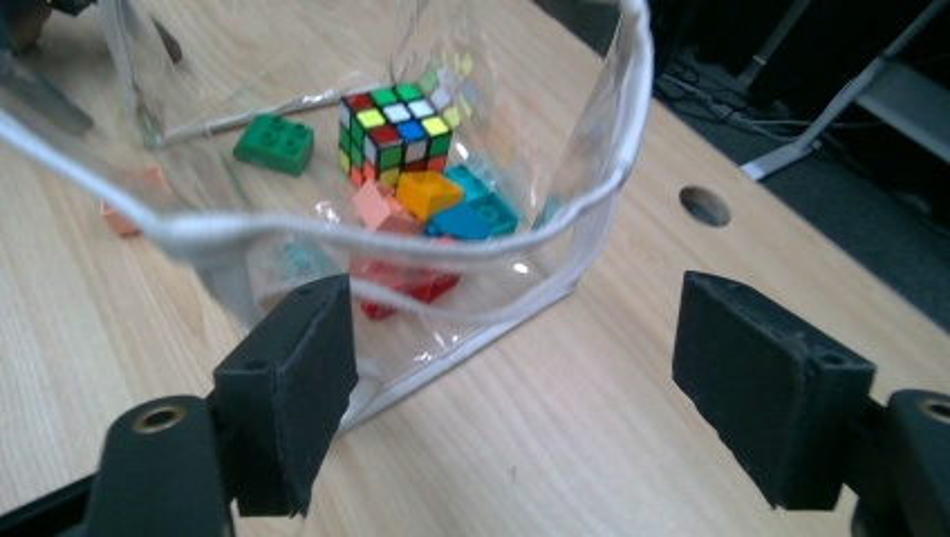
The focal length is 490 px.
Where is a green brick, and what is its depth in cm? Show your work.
Pixel: (274, 144)
Edge pixels: (245, 134), (309, 153)
Size in pixels = sqrt((309 - 245)^2 + (153 - 134)^2) = 67 px
True size: about 4.4 cm
Depth = focal length * true size / size in pixels = 490 * 4.4 / 67 = 32.2 cm
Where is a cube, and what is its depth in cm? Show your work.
Pixel: (393, 130)
Edge pixels: (340, 138), (452, 131)
Size in pixels = sqrt((452 - 340)^2 + (138 - 131)^2) = 112 px
True size: about 7.7 cm
Depth = focal length * true size / size in pixels = 490 * 7.7 / 112 = 33.7 cm
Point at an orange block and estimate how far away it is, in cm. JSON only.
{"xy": [426, 193], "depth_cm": 30.5}
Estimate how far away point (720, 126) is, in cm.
179.4
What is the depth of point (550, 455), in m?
0.269
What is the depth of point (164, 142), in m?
0.336
